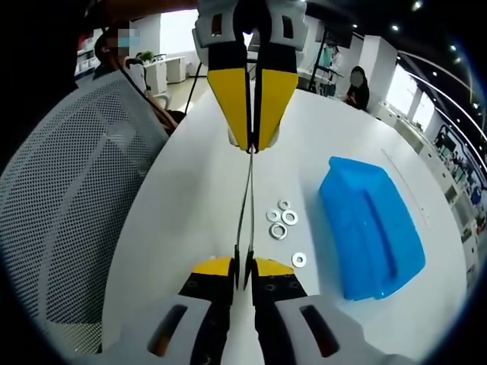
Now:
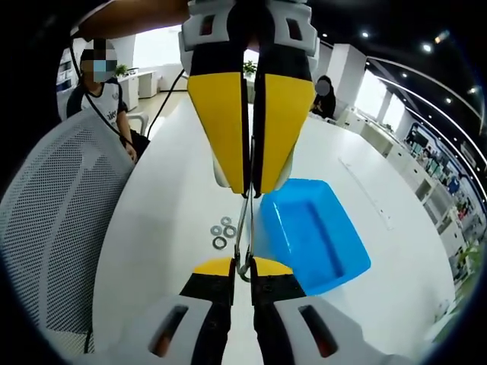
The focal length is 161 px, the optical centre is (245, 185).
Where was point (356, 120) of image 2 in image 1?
[388, 115]
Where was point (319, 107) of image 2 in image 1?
[353, 98]
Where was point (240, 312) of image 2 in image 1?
hidden
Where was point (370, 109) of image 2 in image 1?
[401, 105]
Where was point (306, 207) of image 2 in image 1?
[362, 195]
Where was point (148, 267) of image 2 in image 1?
[180, 260]
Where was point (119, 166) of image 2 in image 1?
[149, 138]
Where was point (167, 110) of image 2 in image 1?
[196, 96]
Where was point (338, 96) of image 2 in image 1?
[372, 89]
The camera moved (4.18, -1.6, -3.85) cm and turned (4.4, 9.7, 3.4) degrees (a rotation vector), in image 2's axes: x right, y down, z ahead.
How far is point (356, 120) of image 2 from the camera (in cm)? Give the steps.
Match in image 1: (388, 115)
Lens distortion: too large to triangulate
Depth by eye ≈ 250.2 cm
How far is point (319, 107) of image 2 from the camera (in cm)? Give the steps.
Match in image 1: (353, 98)
Lens distortion: too large to triangulate
Depth by eye ≈ 198.4 cm
